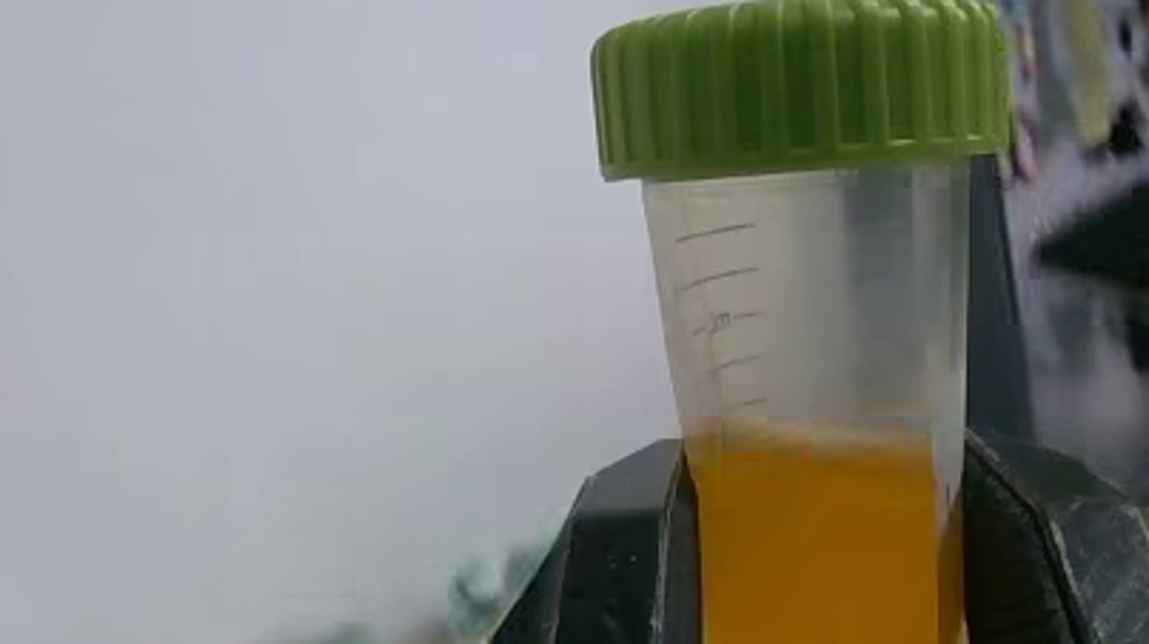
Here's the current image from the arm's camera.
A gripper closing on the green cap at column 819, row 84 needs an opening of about 11 mm.
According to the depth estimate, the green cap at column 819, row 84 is 76 mm from the camera.
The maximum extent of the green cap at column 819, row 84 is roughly 30 mm.
